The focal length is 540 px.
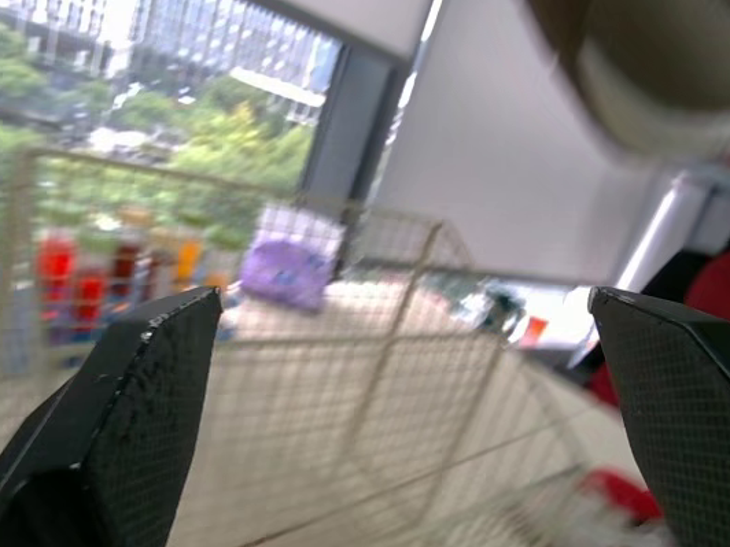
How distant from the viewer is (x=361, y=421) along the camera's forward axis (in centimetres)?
43.6

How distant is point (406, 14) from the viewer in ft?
3.362

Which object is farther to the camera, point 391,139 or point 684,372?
point 391,139

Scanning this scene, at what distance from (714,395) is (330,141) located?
1029 mm

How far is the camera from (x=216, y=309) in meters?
0.099

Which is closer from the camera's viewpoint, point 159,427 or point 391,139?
point 159,427

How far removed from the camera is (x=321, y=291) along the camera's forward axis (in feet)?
2.307

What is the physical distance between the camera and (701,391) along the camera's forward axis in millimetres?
71

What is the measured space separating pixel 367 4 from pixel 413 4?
0.361 feet

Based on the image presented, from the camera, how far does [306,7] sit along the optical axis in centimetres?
90.6

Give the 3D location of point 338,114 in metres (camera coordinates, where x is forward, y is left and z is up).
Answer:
(1.046, 0.051, 0.310)

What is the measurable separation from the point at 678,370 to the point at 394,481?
1.169 feet

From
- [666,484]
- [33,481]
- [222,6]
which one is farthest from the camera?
[222,6]

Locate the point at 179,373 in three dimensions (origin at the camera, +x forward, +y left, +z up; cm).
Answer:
(8.1, 2.8, -1.5)

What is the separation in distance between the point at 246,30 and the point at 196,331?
36.89 inches

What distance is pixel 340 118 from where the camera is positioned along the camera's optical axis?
104.4cm

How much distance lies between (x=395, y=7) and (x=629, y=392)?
41.53 inches

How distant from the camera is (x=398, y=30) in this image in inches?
40.42

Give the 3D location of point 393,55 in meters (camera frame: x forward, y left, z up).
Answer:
(1.032, -0.055, 0.420)

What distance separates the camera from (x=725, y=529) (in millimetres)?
66

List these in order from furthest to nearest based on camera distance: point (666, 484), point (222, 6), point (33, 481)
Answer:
point (222, 6) → point (666, 484) → point (33, 481)

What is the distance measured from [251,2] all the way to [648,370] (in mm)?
935
